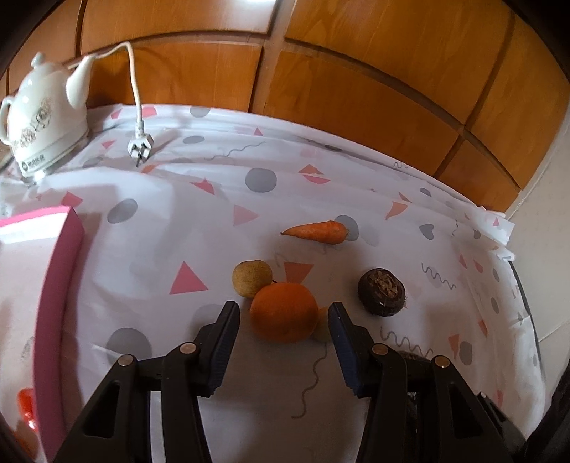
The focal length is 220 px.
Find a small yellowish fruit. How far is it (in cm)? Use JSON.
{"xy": [252, 278], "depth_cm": 13.5}
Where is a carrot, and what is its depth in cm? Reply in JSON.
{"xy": [315, 232], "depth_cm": 19.1}
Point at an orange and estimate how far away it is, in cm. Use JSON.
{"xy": [283, 312], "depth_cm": 11.3}
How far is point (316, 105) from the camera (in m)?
0.285
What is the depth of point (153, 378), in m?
0.061
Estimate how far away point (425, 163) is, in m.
0.345
